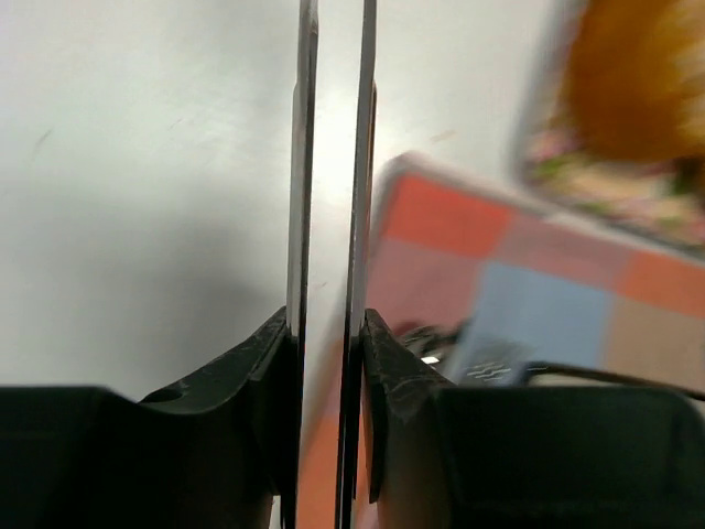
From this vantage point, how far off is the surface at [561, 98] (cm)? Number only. 25.4
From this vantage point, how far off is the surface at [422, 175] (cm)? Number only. 23.9
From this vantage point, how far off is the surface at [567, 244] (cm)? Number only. 27.4
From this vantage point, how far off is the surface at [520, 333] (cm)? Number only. 27.7
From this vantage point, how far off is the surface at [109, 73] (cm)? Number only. 20.2
